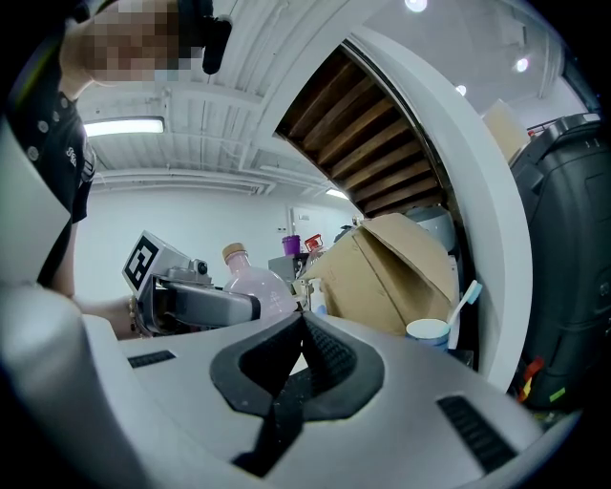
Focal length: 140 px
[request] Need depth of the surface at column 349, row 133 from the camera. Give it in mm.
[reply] That's 1414 mm.
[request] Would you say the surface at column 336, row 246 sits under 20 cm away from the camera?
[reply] no
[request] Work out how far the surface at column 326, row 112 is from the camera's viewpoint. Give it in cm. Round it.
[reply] I'd say 134 cm.
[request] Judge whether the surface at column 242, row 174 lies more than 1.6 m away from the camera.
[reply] yes
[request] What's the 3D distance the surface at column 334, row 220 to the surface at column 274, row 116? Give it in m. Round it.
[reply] 2.97 m or so.
